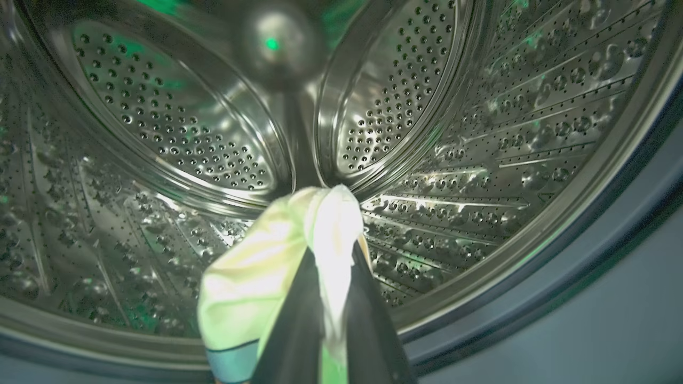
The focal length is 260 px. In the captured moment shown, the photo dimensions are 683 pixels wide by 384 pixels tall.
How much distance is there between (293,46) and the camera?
0.277m

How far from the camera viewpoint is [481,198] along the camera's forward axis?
0.295 metres

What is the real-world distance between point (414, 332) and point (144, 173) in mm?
354

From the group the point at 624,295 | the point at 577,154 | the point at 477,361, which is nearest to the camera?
the point at 624,295

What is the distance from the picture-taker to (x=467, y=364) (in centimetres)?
15.1

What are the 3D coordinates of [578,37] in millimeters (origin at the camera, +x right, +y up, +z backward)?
(196, 122, -206)

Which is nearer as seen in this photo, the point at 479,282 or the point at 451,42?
the point at 479,282

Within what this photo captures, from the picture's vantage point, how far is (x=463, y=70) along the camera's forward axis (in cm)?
33.9

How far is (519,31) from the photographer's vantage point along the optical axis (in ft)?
0.852

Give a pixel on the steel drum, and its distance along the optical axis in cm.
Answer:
[481, 134], 31.5 cm

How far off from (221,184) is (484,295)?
34.5cm

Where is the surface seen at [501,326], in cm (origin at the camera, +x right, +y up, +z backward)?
(9.4, -8.2, -15.1)

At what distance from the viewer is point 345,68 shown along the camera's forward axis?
1.008 ft

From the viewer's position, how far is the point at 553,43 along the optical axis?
0.749 feet

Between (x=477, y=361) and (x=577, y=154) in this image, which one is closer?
(x=477, y=361)

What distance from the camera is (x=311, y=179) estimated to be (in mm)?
378

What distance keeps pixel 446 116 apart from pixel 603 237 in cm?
27.0

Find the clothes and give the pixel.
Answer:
(255, 266)

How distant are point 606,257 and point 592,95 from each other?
0.154 m
